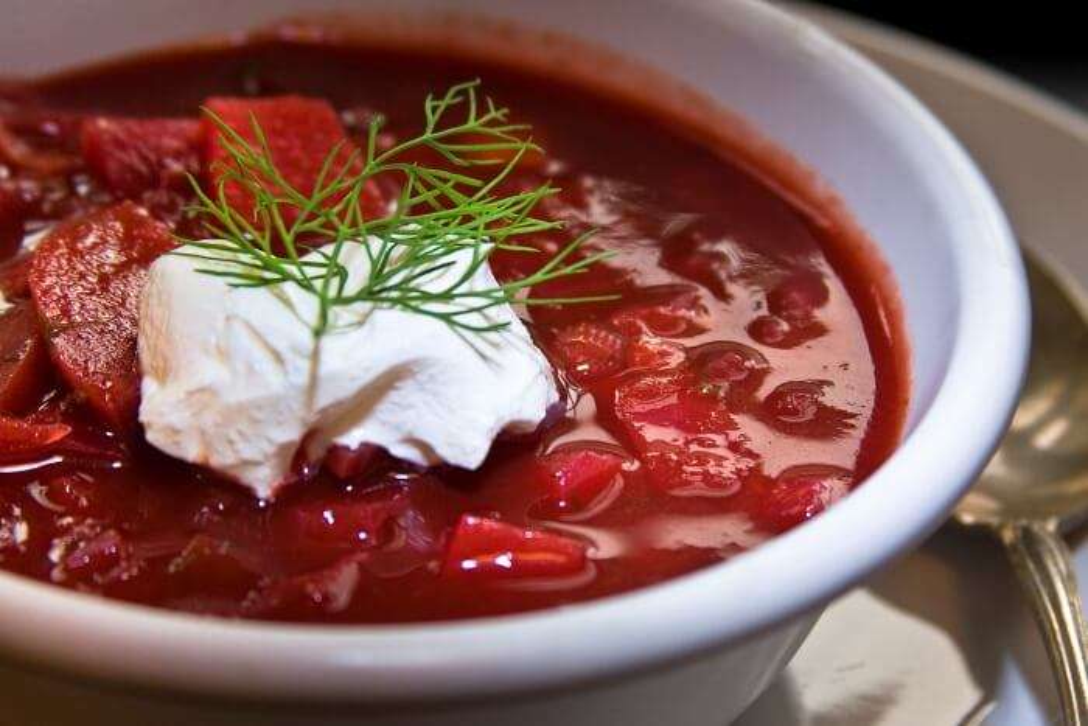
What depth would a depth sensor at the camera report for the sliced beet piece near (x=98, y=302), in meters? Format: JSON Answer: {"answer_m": 0.251}
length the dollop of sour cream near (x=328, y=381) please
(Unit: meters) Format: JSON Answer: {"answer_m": 0.046}
